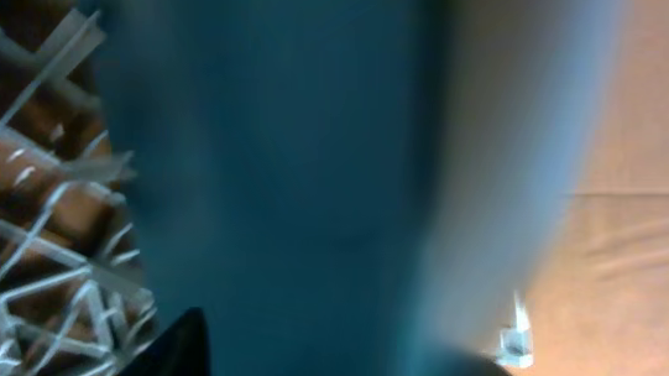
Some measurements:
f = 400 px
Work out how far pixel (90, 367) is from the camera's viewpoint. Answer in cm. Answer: About 21.0 cm.
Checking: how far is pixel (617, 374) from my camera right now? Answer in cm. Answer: About 51.2 cm.
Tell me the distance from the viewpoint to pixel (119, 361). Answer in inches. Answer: About 8.5 in.
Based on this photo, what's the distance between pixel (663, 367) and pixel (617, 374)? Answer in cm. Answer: About 4.9 cm.
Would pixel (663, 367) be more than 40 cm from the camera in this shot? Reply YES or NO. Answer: YES.
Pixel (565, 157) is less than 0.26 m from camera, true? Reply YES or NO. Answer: NO.
